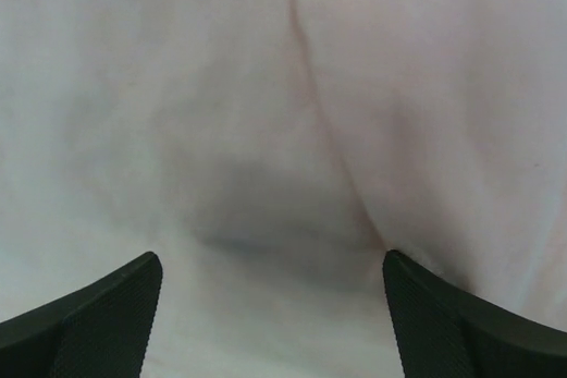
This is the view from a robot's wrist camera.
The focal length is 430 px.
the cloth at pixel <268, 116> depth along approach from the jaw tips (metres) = 0.037
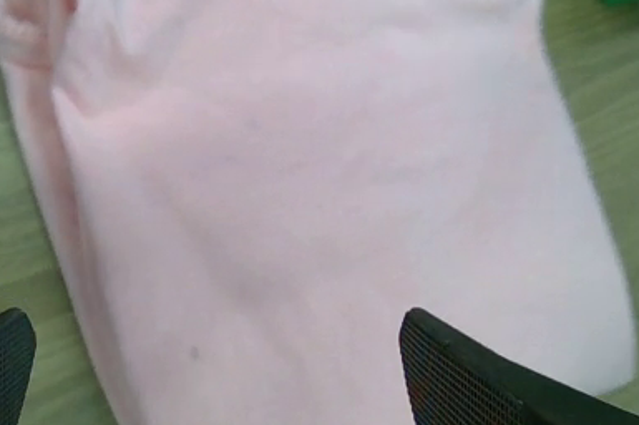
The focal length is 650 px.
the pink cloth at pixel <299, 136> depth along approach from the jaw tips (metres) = 0.106
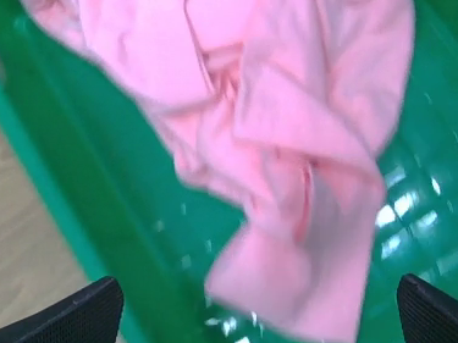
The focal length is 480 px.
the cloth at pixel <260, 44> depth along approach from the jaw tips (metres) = 0.154
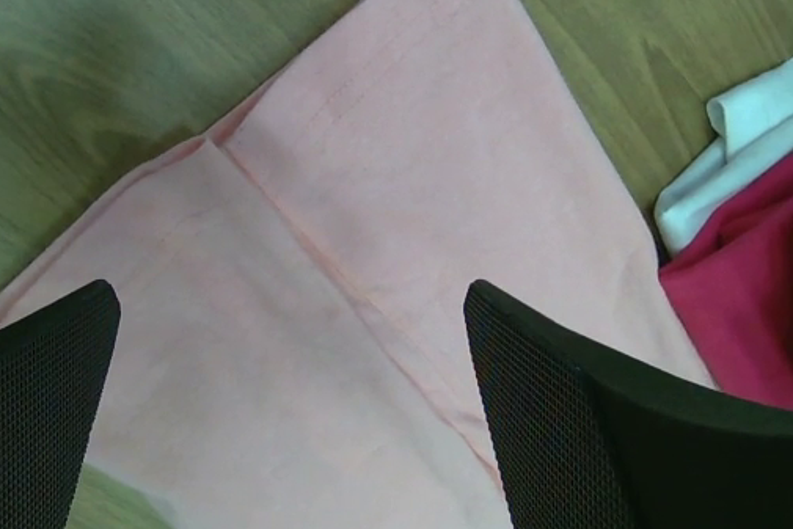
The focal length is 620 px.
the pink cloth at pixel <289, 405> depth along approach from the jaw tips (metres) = 0.012
